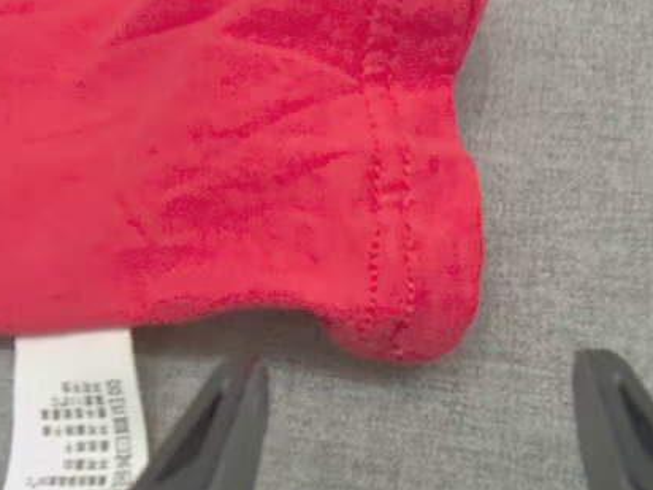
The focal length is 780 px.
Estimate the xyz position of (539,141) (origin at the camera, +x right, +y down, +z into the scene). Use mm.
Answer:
(40, -19, 144)

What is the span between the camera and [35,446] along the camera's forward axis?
0.132 meters

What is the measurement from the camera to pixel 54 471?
0.426ft

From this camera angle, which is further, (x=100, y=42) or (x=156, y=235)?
(x=100, y=42)

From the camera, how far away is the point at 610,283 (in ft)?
0.418

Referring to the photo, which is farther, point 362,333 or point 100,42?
point 100,42

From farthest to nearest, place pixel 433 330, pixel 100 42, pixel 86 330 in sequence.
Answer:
1. pixel 100 42
2. pixel 86 330
3. pixel 433 330

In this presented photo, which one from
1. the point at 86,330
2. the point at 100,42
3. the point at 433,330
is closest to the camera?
the point at 433,330

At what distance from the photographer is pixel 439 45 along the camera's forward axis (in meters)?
0.135

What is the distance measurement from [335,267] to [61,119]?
0.073 m

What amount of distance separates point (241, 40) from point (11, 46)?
70 mm

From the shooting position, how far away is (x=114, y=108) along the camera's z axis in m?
0.154

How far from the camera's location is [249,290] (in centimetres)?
12.2

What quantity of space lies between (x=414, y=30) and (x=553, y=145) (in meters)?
0.033

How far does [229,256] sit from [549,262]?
5.4 centimetres

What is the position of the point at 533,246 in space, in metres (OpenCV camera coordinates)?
(0.036, 0.000, 0.133)

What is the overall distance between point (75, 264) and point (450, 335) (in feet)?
0.217

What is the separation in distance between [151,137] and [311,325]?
0.042 metres

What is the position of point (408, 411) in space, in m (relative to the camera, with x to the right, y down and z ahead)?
(0.013, 0.027, 0.124)

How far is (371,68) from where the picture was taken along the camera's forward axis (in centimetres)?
13.6

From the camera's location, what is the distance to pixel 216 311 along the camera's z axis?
12.6 cm

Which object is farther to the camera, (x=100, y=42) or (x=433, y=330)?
(x=100, y=42)

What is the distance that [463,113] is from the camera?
0.150m
